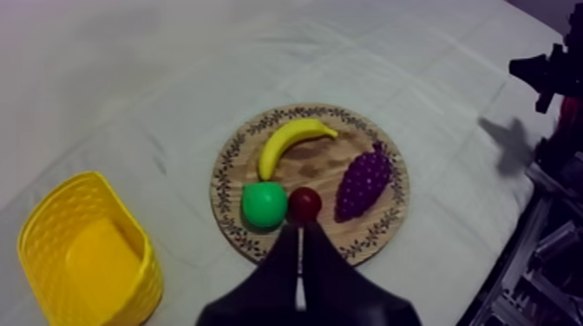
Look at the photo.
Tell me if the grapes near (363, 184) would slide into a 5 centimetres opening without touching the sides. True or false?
False

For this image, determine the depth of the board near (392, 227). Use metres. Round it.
0.49

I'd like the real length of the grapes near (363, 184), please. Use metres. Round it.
0.13

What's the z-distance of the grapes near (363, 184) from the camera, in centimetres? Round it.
49

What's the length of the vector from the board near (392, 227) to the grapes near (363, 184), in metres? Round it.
0.08

